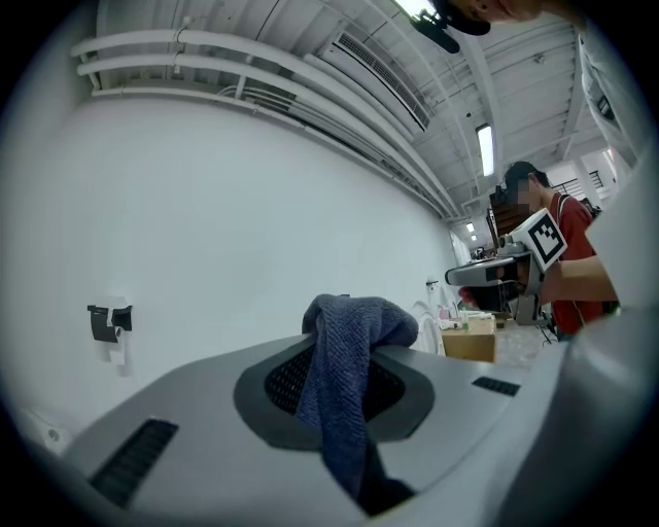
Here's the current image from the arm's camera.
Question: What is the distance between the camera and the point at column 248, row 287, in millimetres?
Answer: 680

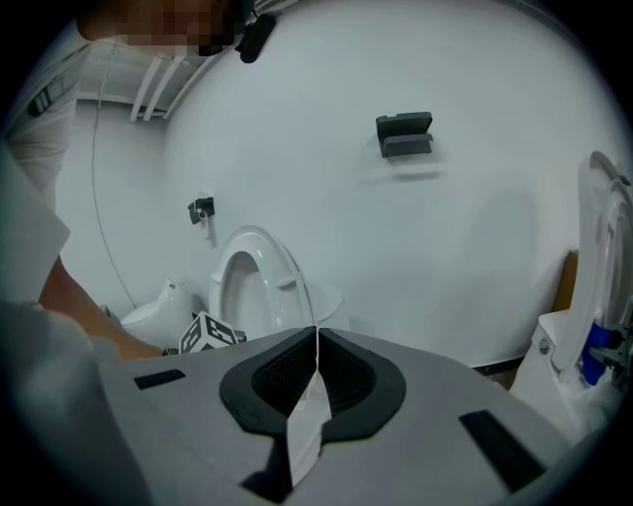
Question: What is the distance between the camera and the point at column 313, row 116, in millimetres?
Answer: 462

